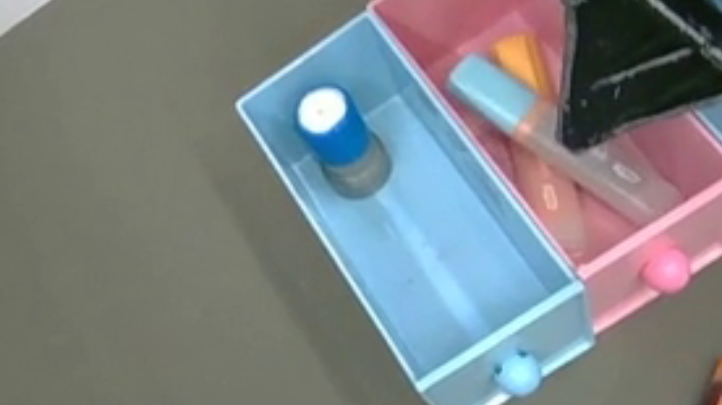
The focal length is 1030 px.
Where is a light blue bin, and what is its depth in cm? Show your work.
Pixel: (461, 283)
Endpoints: (304, 57), (533, 385)
Apparent size = √((533 − 304)² + (385 − 57)²) = 400 px
Actual size ≈ 18.2 cm
Depth = focal length × actual size ÷ apparent size = 1030 × 18.2 ÷ 400 = 46.9 cm
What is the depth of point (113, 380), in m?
0.529
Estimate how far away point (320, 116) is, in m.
0.458
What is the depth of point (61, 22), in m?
0.620
